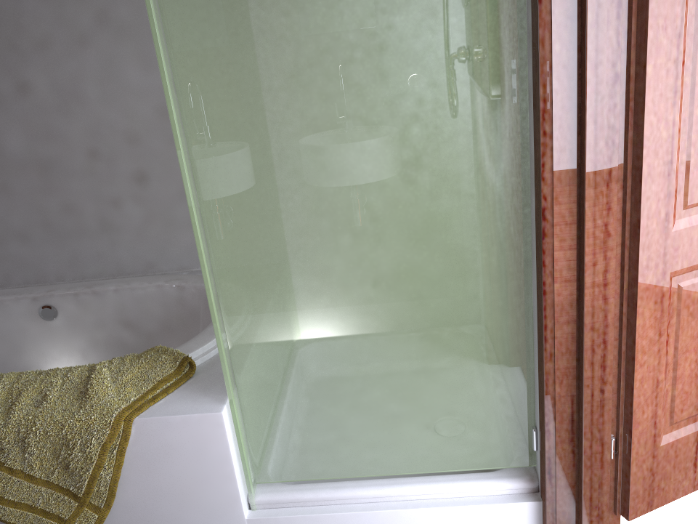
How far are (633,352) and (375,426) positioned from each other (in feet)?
2.08

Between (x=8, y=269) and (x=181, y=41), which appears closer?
(x=181, y=41)

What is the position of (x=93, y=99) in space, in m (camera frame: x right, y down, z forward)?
(-0.94, -0.60, 2.35)

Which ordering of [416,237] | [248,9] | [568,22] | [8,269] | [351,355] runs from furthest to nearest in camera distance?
1. [8,269]
2. [351,355]
3. [416,237]
4. [248,9]
5. [568,22]

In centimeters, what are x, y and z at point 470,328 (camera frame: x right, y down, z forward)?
(29, 16, 152)

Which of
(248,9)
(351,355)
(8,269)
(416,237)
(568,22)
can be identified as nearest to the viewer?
(568,22)

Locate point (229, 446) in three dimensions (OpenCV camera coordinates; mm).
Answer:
(-297, 457, 1595)

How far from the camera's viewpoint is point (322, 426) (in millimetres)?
1632

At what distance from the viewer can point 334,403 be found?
161cm

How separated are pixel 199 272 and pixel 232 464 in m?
1.07

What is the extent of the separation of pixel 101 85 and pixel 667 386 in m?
2.06

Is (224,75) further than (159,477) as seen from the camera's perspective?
No

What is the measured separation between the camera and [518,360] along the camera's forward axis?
60.6 inches

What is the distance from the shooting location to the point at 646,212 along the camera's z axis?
1.25 m

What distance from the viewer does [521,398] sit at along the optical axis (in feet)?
5.17

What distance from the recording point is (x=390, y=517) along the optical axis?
165 centimetres

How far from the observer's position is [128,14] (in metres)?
2.24

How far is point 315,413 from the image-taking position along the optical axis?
1.62 meters

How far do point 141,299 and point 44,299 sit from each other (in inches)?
14.8

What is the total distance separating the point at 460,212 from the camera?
142 cm

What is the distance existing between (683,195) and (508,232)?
352mm

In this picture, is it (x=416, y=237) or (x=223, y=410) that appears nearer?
(x=416, y=237)

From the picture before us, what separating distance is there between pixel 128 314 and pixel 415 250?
1.40m
